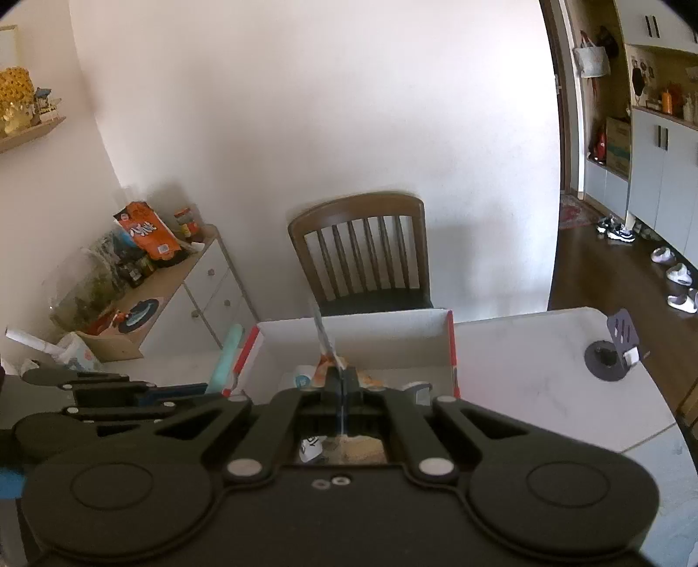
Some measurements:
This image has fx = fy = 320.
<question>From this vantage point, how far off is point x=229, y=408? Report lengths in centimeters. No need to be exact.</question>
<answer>8cm</answer>
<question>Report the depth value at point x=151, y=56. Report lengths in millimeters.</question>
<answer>632mm</answer>
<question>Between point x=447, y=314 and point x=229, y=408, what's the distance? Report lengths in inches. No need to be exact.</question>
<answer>12in</answer>
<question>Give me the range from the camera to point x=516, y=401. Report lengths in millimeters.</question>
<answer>343mm</answer>
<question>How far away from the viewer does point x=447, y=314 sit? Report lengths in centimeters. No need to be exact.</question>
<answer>36cm</answer>
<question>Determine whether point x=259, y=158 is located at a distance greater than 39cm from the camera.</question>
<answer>Yes</answer>
